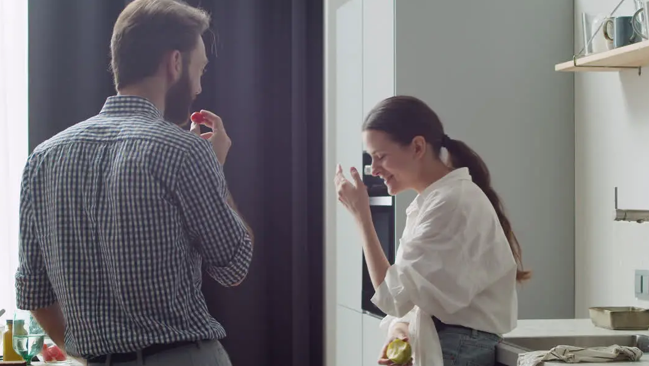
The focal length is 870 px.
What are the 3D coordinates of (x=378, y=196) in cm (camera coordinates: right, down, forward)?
(20, 5, 326)

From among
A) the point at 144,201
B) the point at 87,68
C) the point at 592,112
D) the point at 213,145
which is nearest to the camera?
the point at 144,201

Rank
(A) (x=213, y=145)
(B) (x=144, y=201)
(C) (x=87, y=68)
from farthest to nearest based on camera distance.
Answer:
(C) (x=87, y=68) → (A) (x=213, y=145) → (B) (x=144, y=201)

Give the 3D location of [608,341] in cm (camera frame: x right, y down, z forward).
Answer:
(76, 42, 232)

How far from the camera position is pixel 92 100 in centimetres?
416

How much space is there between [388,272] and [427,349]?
0.64ft

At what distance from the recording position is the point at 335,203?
4097 mm

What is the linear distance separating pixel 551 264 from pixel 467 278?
3.96 ft

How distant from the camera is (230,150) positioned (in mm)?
4261

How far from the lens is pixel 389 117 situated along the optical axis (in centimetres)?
222

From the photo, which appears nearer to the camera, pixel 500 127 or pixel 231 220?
pixel 231 220

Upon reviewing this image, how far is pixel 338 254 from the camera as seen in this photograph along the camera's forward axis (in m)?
3.83

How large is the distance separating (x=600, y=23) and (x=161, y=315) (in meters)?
1.67

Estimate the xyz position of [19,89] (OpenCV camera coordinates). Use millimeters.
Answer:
(-1441, -444, 4158)

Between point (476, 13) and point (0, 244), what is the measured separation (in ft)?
7.96

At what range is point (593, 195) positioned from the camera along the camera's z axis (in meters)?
2.95

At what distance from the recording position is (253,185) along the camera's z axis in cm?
432

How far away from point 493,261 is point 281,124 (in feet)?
8.21

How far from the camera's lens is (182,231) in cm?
162

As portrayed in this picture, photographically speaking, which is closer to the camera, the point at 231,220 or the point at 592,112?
the point at 231,220

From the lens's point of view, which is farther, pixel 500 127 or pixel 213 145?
pixel 500 127

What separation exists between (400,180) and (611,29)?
83 centimetres

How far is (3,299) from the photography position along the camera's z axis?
407 cm
